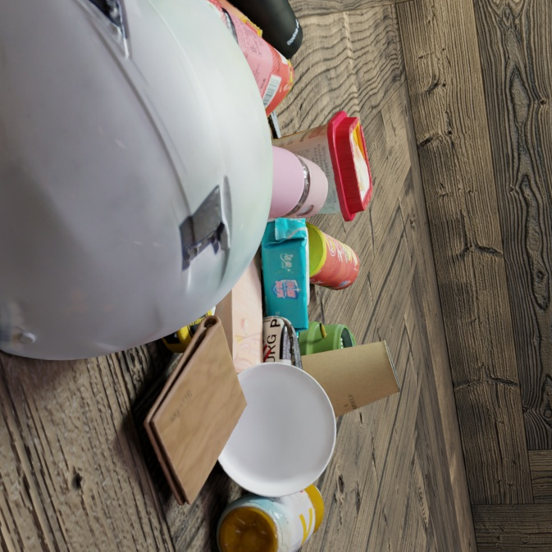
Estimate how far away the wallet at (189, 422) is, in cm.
59.0
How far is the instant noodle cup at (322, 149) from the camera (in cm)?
88.7
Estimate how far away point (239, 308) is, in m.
0.73
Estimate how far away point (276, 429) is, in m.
0.67
